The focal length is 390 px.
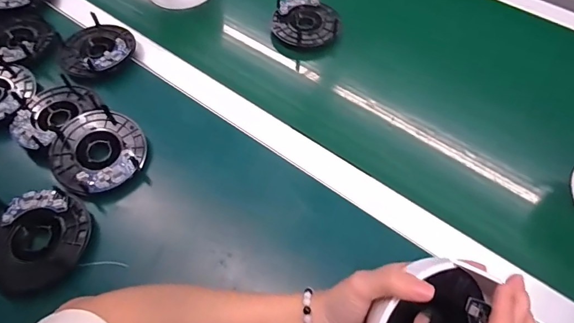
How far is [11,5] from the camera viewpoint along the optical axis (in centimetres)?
56.7

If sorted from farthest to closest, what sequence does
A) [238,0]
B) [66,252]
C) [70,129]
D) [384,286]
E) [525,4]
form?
[238,0] > [525,4] > [70,129] > [66,252] > [384,286]

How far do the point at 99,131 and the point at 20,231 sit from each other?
134 millimetres

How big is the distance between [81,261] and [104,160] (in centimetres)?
11.3

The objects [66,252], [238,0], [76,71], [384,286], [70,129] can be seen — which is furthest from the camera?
[238,0]

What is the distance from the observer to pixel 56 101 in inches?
18.76

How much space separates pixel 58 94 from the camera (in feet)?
1.582

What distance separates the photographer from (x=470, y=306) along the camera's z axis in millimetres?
305

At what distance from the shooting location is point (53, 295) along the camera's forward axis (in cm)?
37.7

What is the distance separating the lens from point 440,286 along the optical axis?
0.322 m

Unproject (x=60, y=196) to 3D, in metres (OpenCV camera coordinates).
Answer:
(-0.241, 0.037, 0.404)

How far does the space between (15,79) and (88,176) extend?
20.7 centimetres

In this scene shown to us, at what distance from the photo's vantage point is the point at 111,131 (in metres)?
0.454

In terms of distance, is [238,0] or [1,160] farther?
[238,0]

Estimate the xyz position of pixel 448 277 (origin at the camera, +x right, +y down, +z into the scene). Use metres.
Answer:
(0.130, 0.093, 0.321)

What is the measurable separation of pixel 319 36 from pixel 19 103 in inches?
15.96

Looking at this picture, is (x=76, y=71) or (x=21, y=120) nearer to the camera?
(x=21, y=120)

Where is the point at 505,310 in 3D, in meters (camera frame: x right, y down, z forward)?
(0.147, 0.100, 0.269)

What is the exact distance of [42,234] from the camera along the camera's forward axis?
39.7 cm

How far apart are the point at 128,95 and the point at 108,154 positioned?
9.7cm

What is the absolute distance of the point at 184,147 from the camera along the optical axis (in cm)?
49.9

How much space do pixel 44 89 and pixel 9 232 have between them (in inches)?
7.90

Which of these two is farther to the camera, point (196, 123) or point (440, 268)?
point (196, 123)
